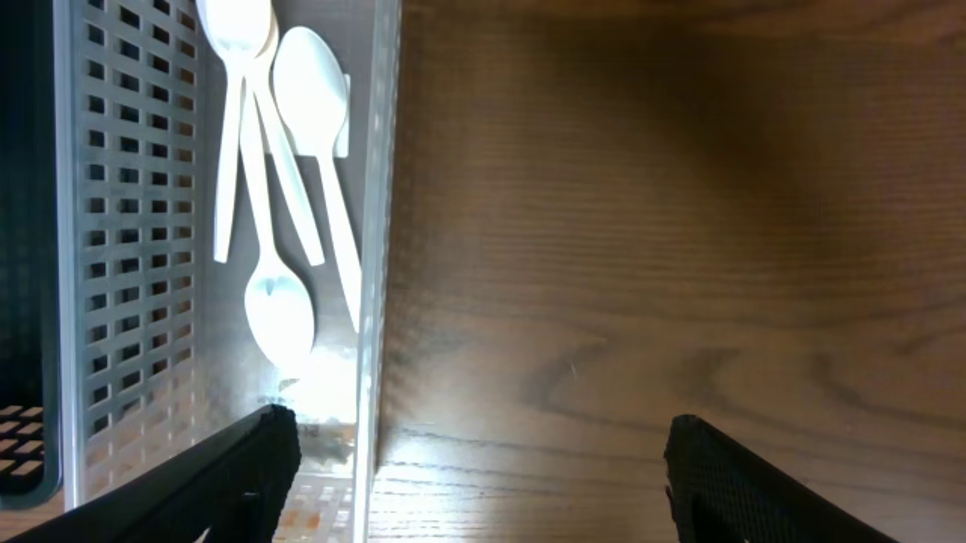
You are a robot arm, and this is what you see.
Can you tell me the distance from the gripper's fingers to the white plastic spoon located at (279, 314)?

0.212 meters

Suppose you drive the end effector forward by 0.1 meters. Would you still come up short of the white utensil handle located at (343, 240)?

yes

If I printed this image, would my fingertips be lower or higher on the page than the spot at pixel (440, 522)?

higher

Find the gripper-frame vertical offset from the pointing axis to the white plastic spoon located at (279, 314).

down 0.066 meters

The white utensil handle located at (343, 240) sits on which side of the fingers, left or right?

left

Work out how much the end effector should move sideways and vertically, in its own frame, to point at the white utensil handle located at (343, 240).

left 0.076 meters; down 0.027 meters

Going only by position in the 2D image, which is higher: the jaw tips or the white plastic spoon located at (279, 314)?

the white plastic spoon located at (279, 314)

